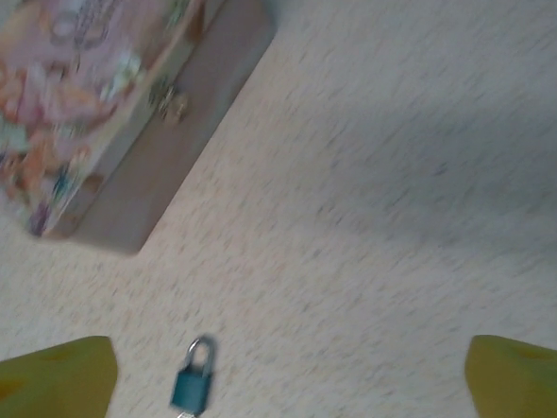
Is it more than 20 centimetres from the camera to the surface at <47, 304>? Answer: yes
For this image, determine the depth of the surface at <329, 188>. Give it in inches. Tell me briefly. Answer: The range from the camera to the surface at <329, 188> is 10.7 inches.
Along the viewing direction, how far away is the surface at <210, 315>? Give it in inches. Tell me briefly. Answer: The distance between the lens and the surface at <210, 315> is 10.8 inches.
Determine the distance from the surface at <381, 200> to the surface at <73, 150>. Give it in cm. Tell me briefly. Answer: As the crow flies, the surface at <381, 200> to the surface at <73, 150> is 21.1 centimetres.
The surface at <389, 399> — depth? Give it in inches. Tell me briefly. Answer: The depth of the surface at <389, 399> is 8.7 inches.
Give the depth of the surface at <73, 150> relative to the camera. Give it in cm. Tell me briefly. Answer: From the viewpoint of this photo, the surface at <73, 150> is 24.5 centimetres away.
